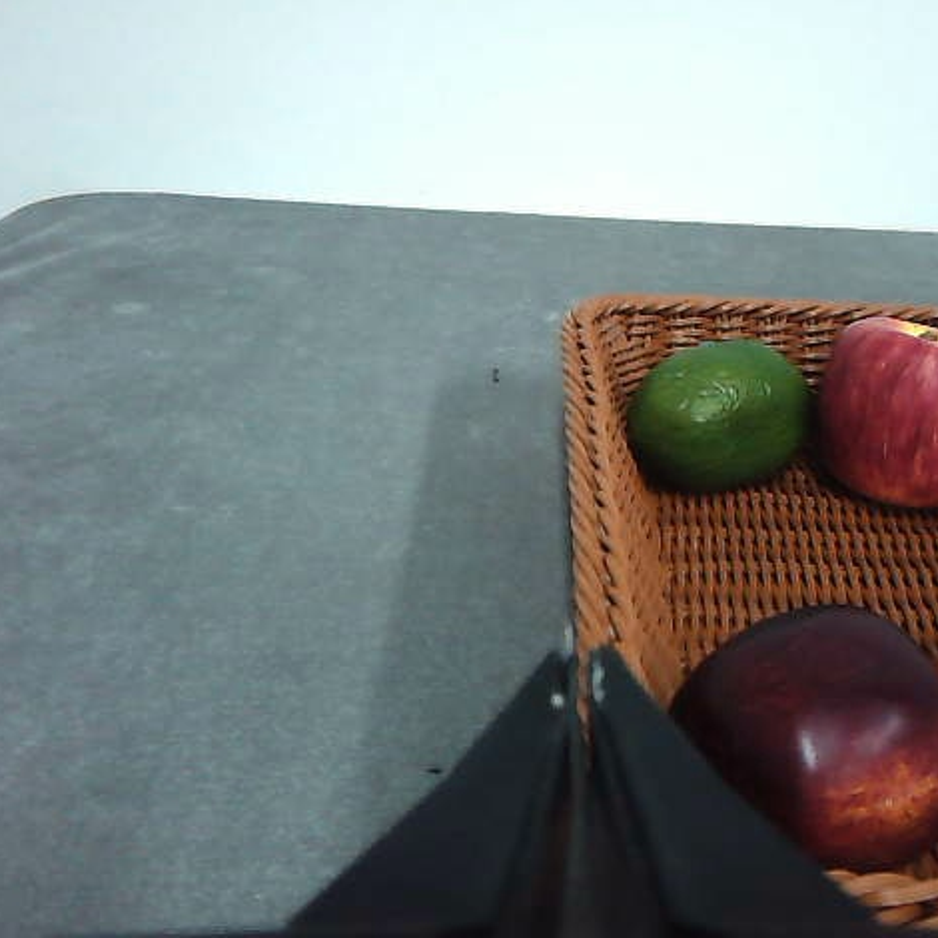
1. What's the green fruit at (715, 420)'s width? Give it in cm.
It measures about 7 cm.
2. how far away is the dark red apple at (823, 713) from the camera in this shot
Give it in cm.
Maybe 19 cm.
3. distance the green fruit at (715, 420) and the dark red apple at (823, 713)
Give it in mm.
They're about 157 mm apart.
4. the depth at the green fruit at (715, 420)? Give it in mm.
335 mm, roughly.
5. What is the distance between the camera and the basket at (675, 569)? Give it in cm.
Its depth is about 32 cm.
